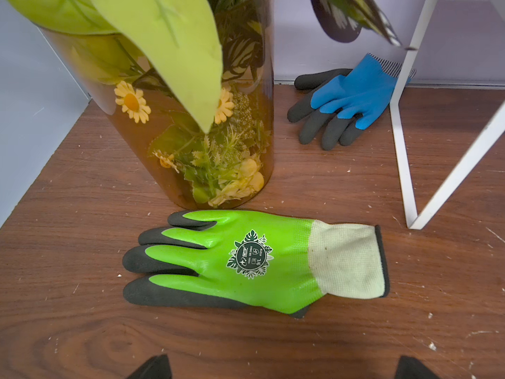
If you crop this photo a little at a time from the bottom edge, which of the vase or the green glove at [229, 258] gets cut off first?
The green glove
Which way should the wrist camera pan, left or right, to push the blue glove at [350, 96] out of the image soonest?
Left
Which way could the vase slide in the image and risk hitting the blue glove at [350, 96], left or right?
Right
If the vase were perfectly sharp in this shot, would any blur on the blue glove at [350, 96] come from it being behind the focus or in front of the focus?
Behind the focus
